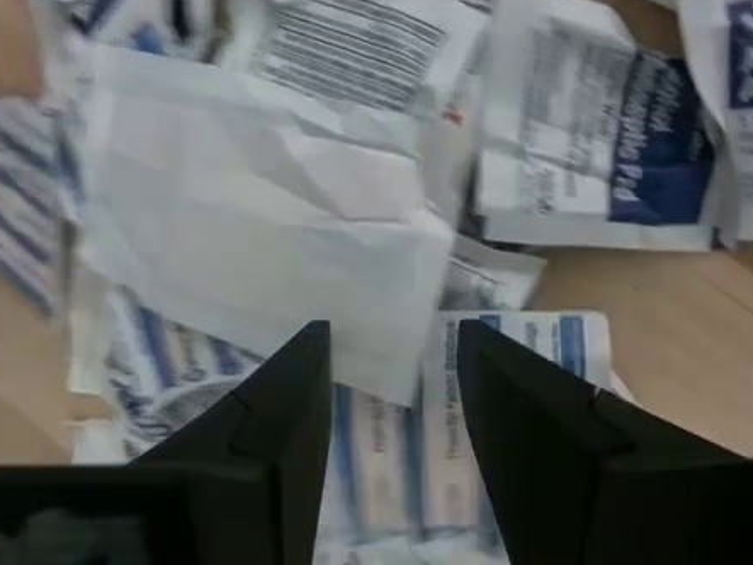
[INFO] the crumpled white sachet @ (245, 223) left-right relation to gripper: left
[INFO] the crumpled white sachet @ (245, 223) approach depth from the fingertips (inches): 1.0
